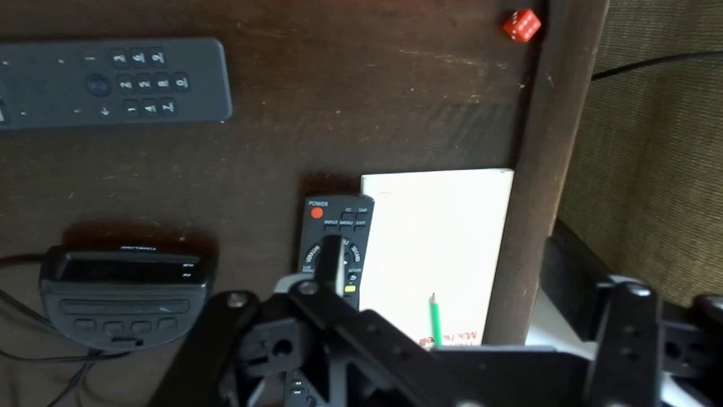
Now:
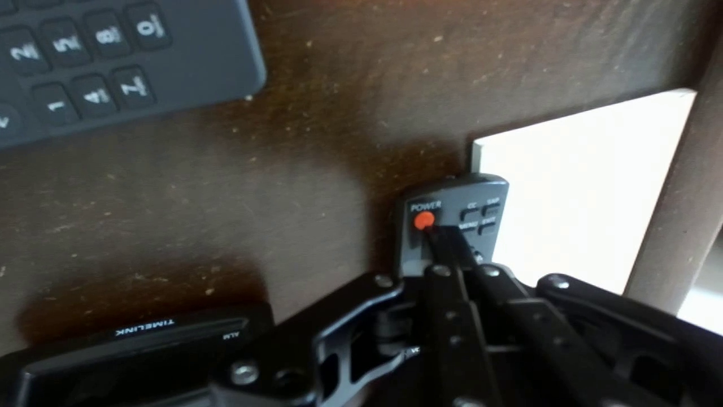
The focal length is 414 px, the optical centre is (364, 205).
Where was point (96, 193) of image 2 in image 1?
[133, 161]
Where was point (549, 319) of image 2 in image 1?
on the gripper
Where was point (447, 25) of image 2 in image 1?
[343, 106]
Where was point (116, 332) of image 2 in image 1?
[121, 247]
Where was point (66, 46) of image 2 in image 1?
[144, 85]
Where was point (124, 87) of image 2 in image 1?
[164, 106]
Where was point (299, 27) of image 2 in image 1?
[259, 94]
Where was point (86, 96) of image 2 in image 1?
[146, 107]
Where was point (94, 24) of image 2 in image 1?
[158, 78]
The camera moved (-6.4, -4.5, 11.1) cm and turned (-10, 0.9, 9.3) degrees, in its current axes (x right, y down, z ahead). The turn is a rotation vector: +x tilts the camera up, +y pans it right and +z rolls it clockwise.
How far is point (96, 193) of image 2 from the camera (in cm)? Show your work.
In image 1: (133, 161)
Lens distortion: small
Without the rotation = (133, 161) rotated by (10, -0.9, -9.3) degrees = (108, 126)
Disparity in y = 126 − 193 = -67 px
Pixels from centre = 126 − 205 = -79 px
Depth = (focal length × move down − pixels from centre × move ahead) / disparity = (414 × (-4.5) − (-79) × 11.1) / (-67) = (-1863 − (-876.9)) / (-67) = -986.1 / (-67) = 14.7 cm
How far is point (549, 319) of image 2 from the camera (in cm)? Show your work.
In image 1: it moves with the camera, so can't triangulate
Depth by eye ≈ 9.6 cm
